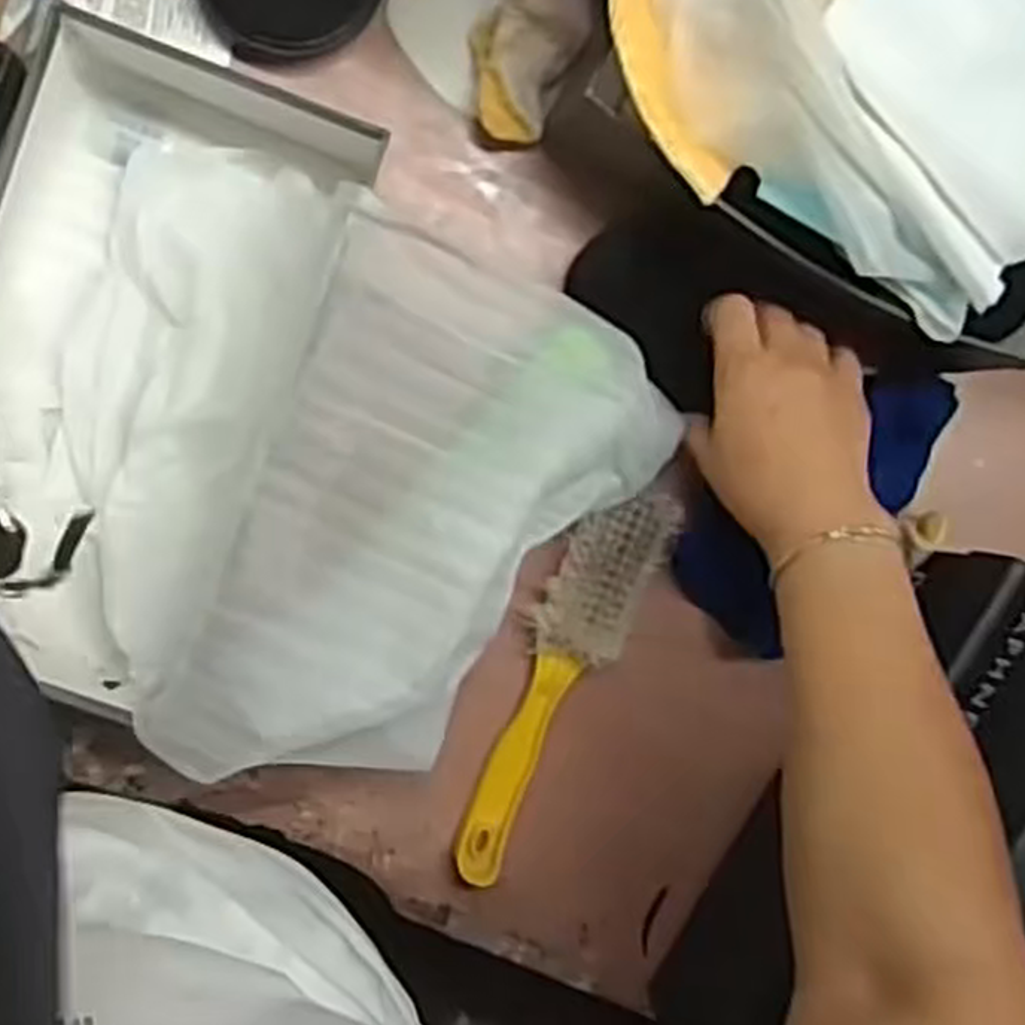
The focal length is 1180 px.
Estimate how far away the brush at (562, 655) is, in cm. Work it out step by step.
Edge pixels: (656, 483), (457, 881)
Real span across the line of sight: about 23.9 cm
Apparent span = sqrt((656 - 457)^2 + (881 - 483)^2) = 445 px
Distance = focal length * real span / apparent span = 1180 * 23.9 / 445 = 63.4 cm
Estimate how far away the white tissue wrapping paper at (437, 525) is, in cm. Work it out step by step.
Edge pixels: (430, 237), (196, 781)
Real span across the line of sight: about 27.9 cm
Apparent span = sqrt((430 - 196)^2 + (781 - 237)^2) = 592 px
Distance = focal length * real span / apparent span = 1180 * 27.9 / 592 = 55.6 cm
